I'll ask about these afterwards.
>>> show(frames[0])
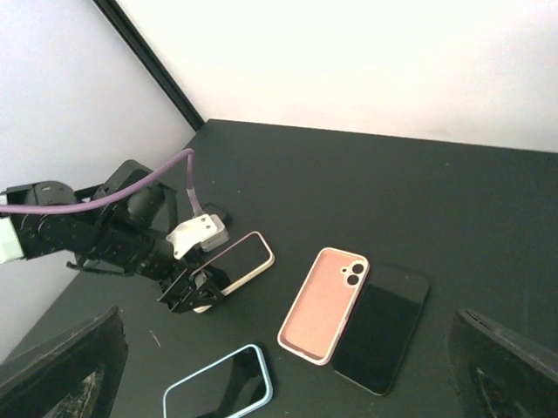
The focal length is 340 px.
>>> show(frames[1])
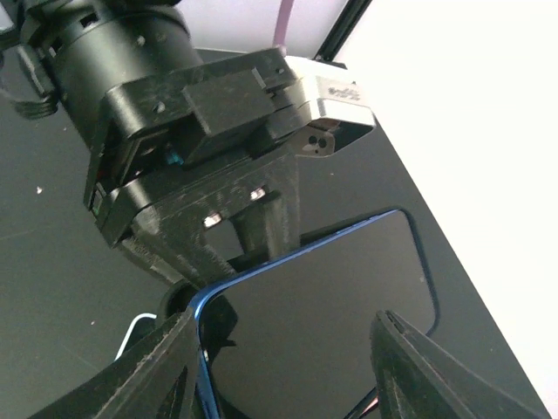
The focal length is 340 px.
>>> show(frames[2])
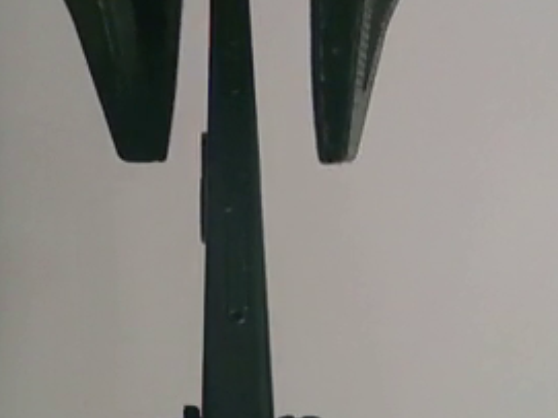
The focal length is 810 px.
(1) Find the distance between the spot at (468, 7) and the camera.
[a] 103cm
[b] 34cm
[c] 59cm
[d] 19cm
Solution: c
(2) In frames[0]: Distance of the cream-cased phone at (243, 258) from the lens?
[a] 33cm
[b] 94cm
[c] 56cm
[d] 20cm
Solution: c
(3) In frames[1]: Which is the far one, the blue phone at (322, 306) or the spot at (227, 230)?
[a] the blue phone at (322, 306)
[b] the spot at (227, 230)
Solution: b
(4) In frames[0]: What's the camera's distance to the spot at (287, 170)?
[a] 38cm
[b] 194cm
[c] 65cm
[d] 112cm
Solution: c
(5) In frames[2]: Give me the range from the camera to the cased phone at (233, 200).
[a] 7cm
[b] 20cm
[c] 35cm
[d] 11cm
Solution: d
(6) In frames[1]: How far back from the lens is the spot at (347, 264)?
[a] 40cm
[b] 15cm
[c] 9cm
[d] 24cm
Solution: b
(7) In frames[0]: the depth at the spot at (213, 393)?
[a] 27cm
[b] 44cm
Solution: b
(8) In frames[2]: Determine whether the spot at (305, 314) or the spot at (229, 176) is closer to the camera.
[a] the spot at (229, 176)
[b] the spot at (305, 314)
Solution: a
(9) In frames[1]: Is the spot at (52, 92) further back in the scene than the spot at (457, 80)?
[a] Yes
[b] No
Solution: b
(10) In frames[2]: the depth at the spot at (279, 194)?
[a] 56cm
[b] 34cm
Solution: a
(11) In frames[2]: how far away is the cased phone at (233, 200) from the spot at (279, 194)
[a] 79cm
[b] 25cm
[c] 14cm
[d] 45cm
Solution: d
